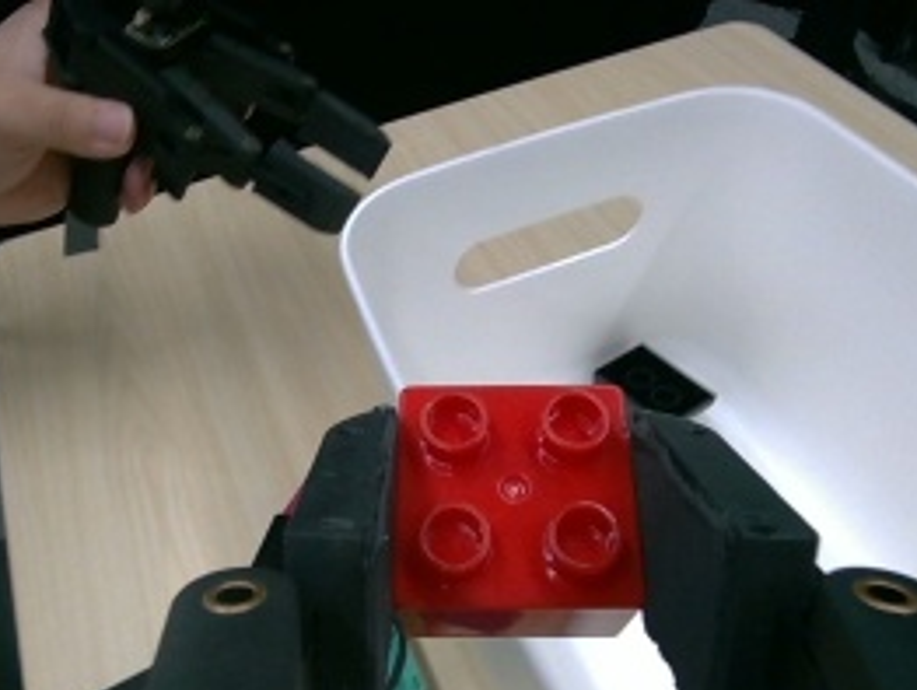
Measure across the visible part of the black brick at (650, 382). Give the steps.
Real span ≈ 4.4 cm
Edges: (617, 360), (696, 413)
Span in pixels = √((696 - 617)² + (413 - 360)²) = 95 px
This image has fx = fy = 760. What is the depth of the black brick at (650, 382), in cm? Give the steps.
Depth = focal length × real span / span in pixels = 760 × 4.4 / 95 = 35.2 cm
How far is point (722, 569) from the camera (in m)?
0.07
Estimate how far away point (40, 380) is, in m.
0.41
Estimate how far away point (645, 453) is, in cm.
9.7
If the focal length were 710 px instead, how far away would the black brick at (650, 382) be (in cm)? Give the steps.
Depth = focal length × real span / span in pixels = 710 × 4.4 / 95 = 32.9 cm
